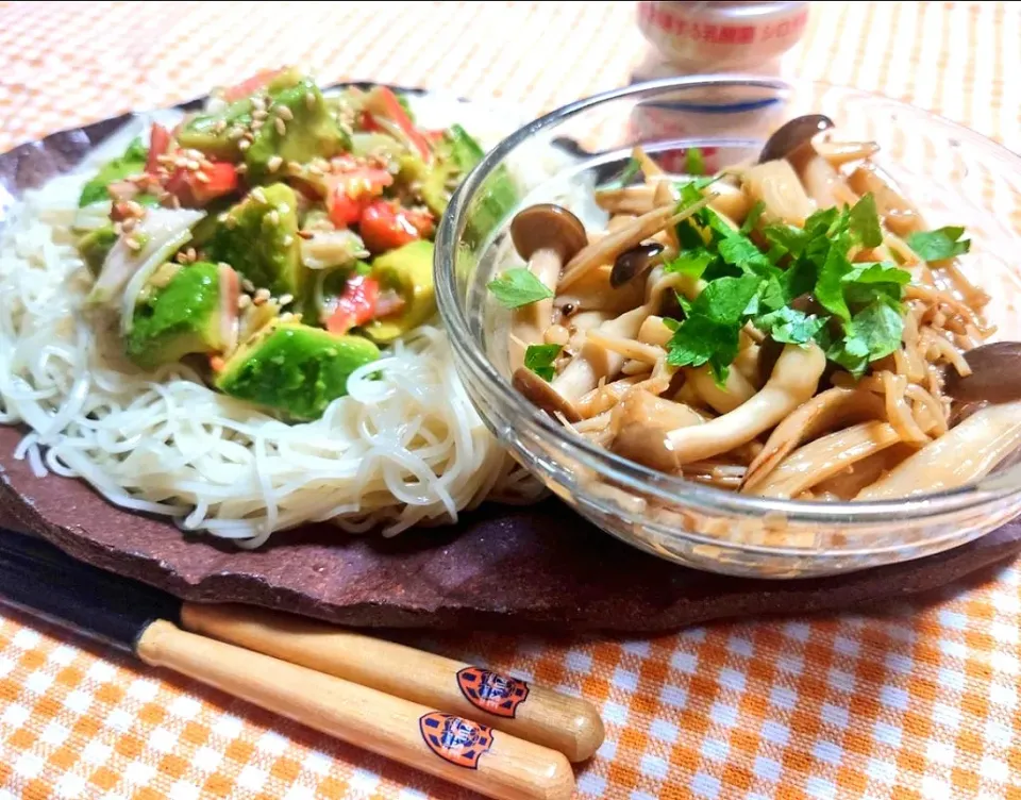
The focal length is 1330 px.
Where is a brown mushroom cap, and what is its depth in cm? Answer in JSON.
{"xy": [548, 231], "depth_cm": 29.3}
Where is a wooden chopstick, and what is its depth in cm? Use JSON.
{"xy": [411, 677], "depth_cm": 26.5}
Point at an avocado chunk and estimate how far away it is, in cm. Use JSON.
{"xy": [295, 368], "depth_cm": 29.6}
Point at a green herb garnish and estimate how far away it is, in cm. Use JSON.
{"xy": [518, 288], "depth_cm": 28.1}
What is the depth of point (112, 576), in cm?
28.8
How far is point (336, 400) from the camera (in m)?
0.300
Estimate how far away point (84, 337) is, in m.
0.315
